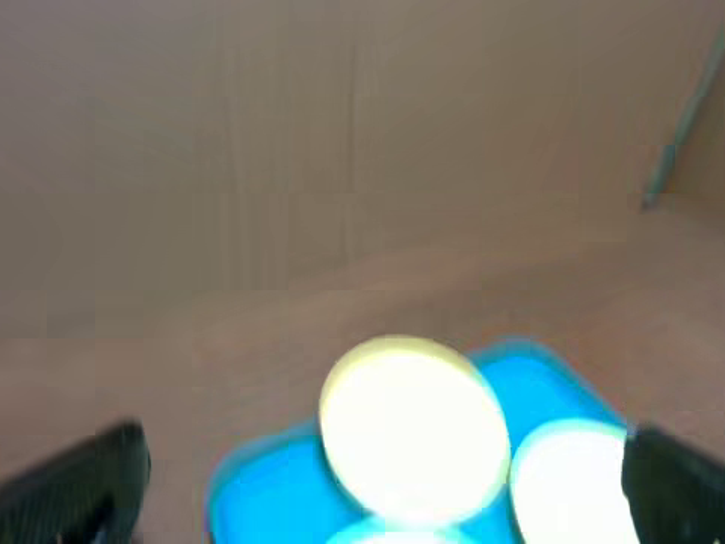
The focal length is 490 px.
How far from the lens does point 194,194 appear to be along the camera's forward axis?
1.800ft

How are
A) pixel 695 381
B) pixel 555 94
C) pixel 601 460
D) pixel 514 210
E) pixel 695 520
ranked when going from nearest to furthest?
1. pixel 695 520
2. pixel 601 460
3. pixel 695 381
4. pixel 555 94
5. pixel 514 210

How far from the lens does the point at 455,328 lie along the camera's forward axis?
64.2 centimetres

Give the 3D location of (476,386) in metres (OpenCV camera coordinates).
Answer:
(0.123, 0.123, 0.524)

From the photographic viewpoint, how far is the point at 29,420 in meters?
0.492

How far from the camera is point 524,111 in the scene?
0.694m

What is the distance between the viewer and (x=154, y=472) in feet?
1.500

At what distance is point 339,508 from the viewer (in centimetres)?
43.8

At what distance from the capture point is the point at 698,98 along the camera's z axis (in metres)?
0.865

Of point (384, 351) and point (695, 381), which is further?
point (695, 381)

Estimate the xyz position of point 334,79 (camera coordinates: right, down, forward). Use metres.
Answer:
(-0.031, -0.213, 0.546)

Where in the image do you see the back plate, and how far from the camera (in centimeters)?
(416, 425), 50.5 centimeters

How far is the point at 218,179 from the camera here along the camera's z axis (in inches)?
21.70

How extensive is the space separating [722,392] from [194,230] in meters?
0.671

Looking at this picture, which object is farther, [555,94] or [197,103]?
[555,94]

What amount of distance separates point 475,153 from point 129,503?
675 millimetres

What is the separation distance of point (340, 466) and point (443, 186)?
420mm

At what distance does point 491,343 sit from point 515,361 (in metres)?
0.047
